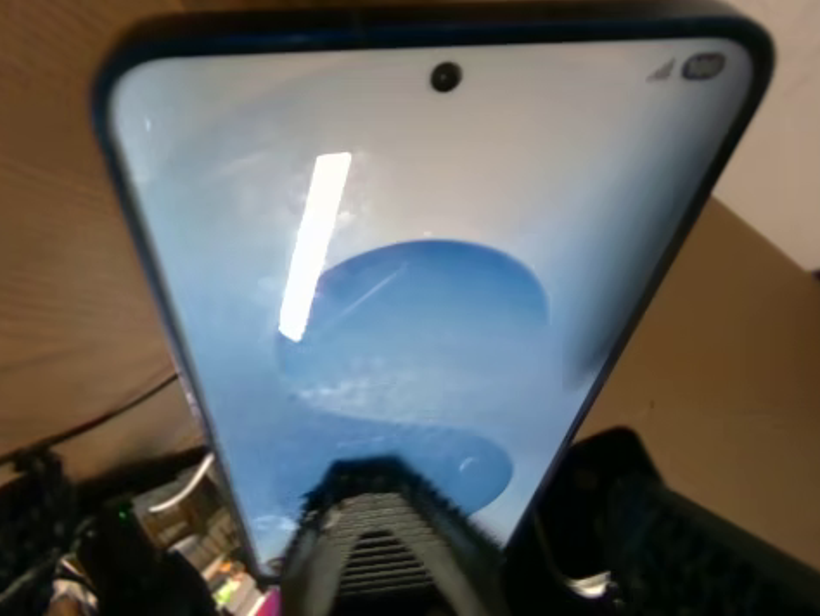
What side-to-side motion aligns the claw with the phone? right by 0.9 cm
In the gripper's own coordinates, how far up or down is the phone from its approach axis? up by 5.6 cm
